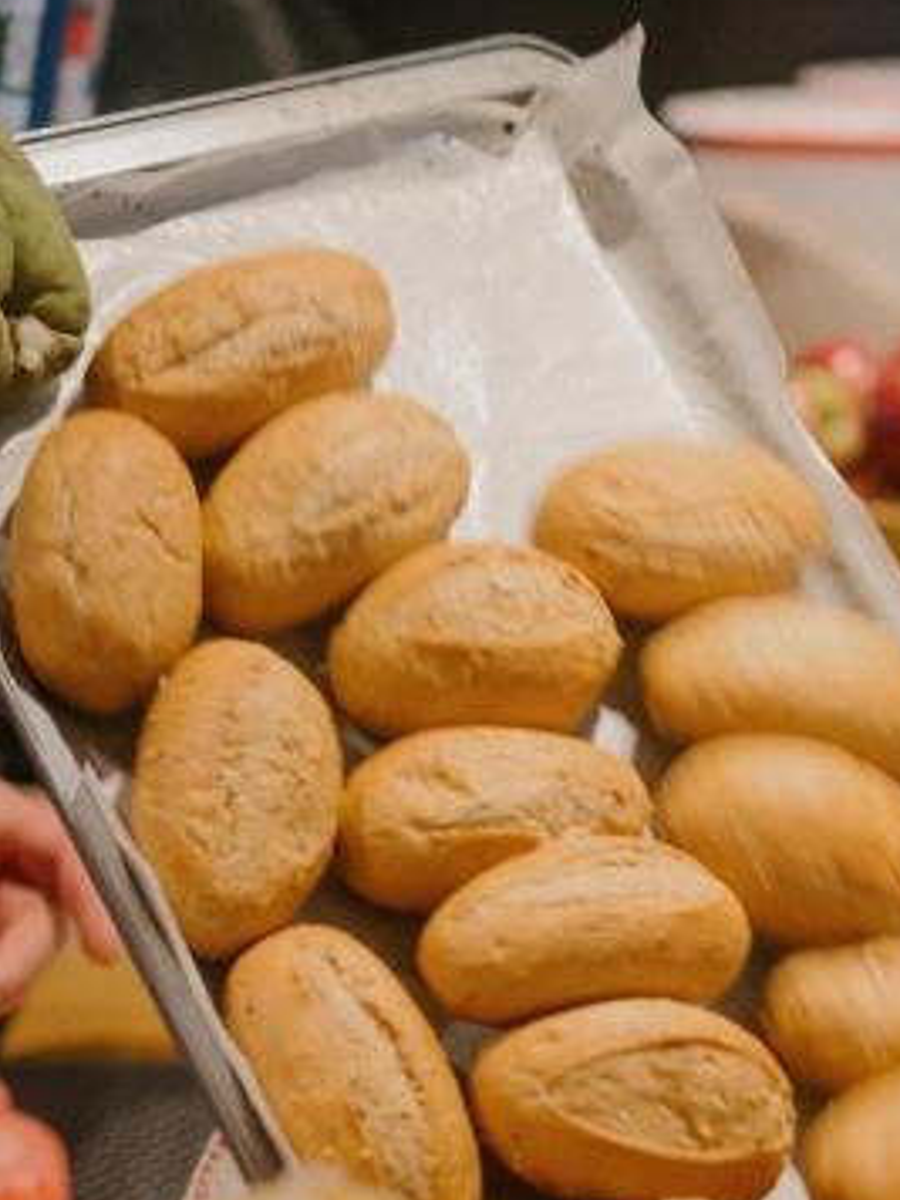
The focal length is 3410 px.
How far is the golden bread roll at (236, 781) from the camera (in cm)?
101.2
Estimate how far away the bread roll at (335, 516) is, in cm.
108.6
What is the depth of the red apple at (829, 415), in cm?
267.0
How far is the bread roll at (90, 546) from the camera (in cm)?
103.7
